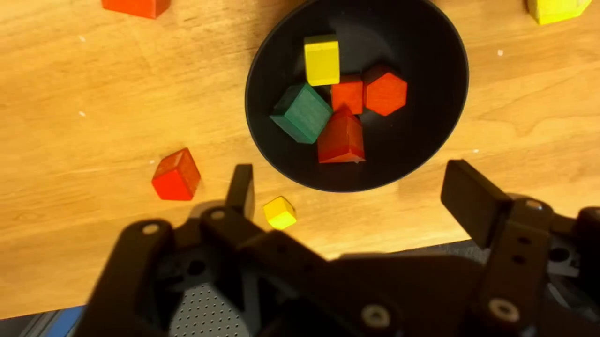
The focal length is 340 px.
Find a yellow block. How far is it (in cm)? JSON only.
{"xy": [323, 63], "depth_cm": 27.3}
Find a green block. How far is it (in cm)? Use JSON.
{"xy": [307, 113], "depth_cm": 29.4}
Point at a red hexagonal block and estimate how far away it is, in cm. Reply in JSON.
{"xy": [385, 94], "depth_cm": 29.4}
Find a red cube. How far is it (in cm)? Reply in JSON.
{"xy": [347, 96], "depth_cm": 30.5}
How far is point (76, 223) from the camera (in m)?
0.399
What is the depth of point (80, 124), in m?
0.333
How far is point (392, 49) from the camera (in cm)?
29.4
